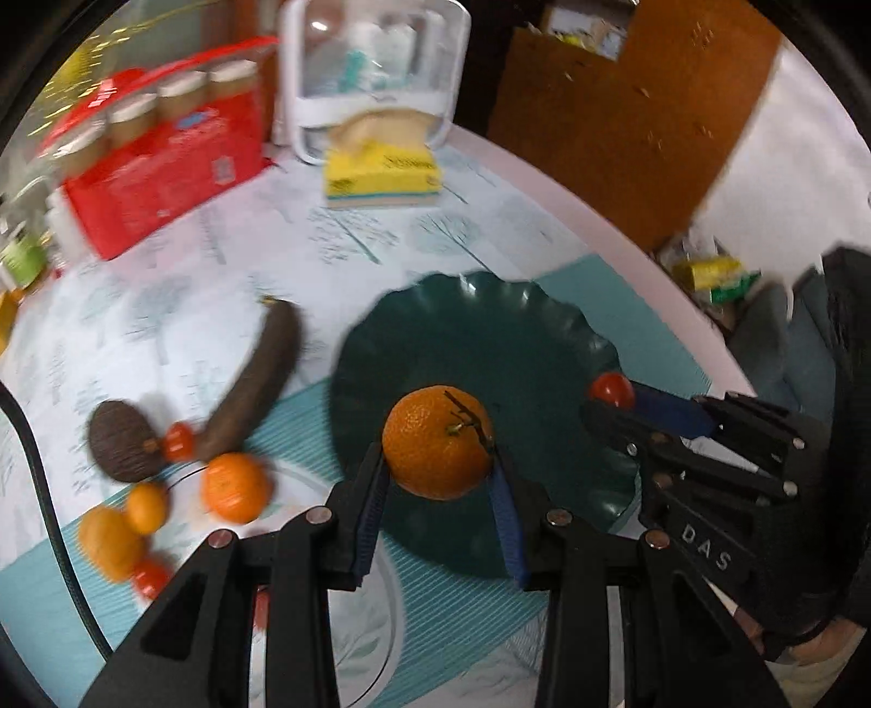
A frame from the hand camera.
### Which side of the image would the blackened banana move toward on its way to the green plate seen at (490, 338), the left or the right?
Right

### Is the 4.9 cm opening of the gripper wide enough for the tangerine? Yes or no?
Yes

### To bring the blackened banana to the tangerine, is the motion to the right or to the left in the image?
Right

